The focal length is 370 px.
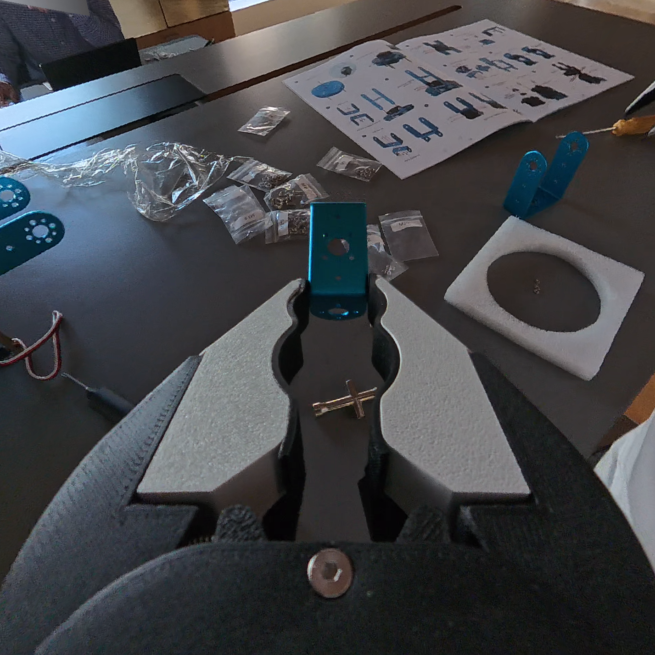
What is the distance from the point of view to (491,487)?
6.4 centimetres

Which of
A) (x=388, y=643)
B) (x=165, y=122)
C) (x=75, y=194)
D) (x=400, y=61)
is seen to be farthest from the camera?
(x=400, y=61)

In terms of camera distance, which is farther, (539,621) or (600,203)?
(600,203)

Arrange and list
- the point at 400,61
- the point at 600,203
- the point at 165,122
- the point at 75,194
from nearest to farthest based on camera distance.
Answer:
the point at 600,203, the point at 75,194, the point at 165,122, the point at 400,61

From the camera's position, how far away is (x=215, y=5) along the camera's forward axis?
2505mm

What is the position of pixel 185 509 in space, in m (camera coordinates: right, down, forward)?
(-0.023, 0.030, 0.064)

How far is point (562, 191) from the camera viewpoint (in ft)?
1.15

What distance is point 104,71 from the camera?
4.227 ft

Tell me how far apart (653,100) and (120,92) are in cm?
68.4

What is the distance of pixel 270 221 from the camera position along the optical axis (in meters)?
0.35

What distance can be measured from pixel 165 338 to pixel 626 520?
0.962 ft

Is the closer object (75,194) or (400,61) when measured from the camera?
(75,194)

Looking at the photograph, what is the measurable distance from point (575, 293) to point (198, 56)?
0.65 metres

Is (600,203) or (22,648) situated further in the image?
(600,203)

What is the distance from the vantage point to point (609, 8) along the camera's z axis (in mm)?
3408

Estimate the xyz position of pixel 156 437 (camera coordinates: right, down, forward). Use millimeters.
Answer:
(-34, 22, 76)

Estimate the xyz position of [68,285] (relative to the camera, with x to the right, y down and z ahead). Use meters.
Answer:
(-0.223, -0.037, 0.329)

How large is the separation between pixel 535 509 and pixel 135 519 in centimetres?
6.6

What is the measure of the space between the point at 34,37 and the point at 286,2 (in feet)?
7.80

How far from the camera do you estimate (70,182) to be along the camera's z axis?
1.313 ft

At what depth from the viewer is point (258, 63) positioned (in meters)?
0.57

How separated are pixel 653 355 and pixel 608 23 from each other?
0.69m

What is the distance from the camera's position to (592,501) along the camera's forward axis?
61mm
